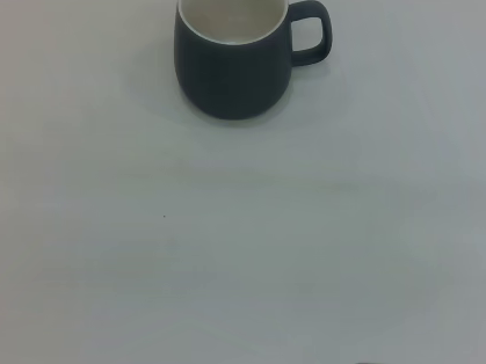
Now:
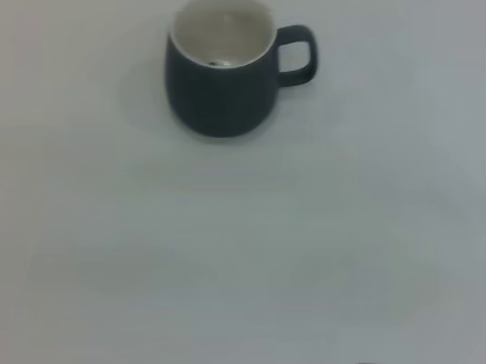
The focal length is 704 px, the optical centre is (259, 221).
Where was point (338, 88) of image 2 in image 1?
[352, 67]
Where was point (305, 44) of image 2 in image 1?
[318, 20]
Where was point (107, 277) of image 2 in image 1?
[118, 264]
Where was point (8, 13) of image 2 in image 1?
out of view
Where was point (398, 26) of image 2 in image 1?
[413, 2]
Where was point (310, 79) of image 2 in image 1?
[323, 57]
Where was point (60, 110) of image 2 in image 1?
[67, 96]
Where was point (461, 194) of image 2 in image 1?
[483, 172]
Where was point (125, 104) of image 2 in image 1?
[134, 89]
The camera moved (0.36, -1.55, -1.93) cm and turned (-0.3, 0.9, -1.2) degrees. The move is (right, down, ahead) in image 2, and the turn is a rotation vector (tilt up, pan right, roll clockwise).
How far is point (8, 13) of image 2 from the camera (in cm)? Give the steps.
In image 1: out of view, so can't triangulate
Depth ≈ 64.0 cm
